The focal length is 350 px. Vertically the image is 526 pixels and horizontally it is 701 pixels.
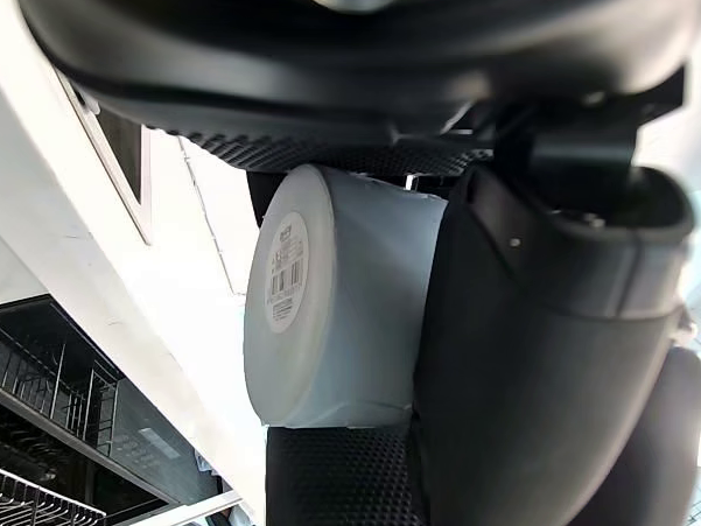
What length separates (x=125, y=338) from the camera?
26.1 centimetres

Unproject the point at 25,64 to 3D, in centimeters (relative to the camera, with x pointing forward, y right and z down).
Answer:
(15.3, -13.9, -8.5)

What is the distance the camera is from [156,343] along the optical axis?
10.93 inches

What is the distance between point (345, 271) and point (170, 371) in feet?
0.993

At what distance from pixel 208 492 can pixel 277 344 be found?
0.749 metres

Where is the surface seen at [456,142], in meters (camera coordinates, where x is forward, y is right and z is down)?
(0.068, 0.021, -0.023)

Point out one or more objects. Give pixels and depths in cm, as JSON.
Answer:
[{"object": "barcode label", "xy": [286, 273], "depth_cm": 8.2}]

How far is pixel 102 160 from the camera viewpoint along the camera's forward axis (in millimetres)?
238

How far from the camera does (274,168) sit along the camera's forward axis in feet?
0.311

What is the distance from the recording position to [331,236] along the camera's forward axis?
6.7 cm

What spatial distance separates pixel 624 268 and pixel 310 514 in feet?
0.231

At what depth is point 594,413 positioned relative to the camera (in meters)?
0.044

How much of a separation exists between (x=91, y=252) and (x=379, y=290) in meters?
0.209

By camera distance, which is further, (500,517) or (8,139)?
(8,139)

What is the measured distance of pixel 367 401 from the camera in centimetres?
6.8

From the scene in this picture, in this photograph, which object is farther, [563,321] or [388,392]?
[388,392]

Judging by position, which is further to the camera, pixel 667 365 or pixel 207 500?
pixel 207 500

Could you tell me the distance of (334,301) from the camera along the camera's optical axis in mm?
65
